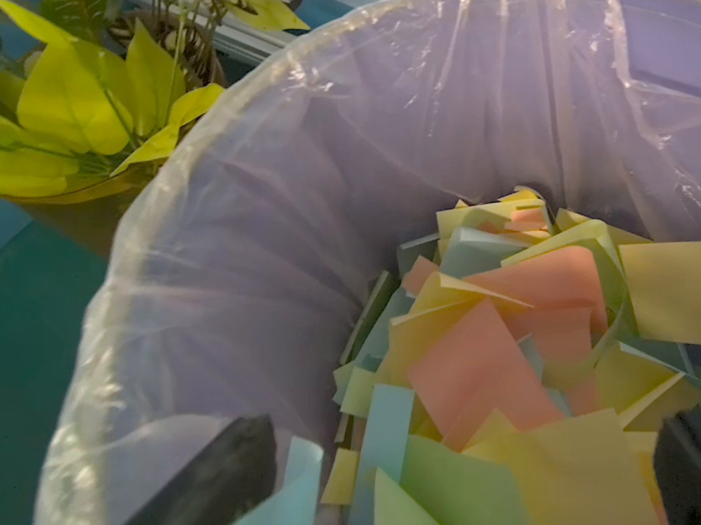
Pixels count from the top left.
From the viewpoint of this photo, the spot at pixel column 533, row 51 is 0.187 m away.
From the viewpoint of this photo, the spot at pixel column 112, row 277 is 0.137 m away.
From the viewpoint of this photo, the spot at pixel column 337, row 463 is 0.221 m away.
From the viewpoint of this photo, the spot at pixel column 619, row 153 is 0.204 m away.
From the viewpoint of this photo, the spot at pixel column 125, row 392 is 0.125 m away.
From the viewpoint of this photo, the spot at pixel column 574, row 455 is 0.194 m away.
